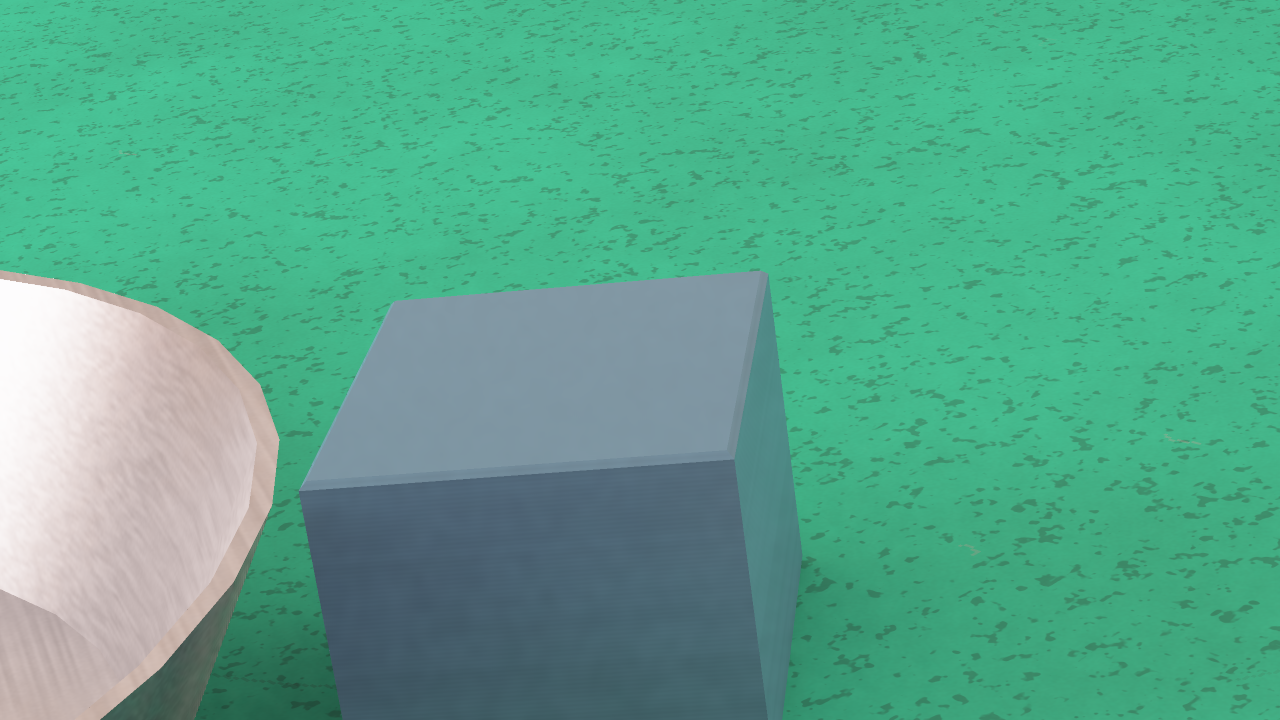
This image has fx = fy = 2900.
Tell me which of the spot at pixel (x=642, y=599) and the spot at pixel (x=135, y=404) is more distant from the lens. The spot at pixel (x=135, y=404).
Relative to the camera, is the spot at pixel (x=731, y=530) nearer than the spot at pixel (x=89, y=358)? Reply YES or NO. YES.
is the block at (x=562, y=508) closer than 100 millimetres to the camera
Reply YES or NO. NO.
Give the 3D distance separating the block at (x=562, y=508) and the spot at pixel (x=731, y=530). Approx. 21 millimetres.
how far is it the spot at pixel (x=642, y=599) to the spot at pixel (x=135, y=404) Approx. 103 millimetres.
How far from the spot at pixel (x=633, y=624) is the spot at pixel (x=1188, y=531)? Approx. 100 millimetres.
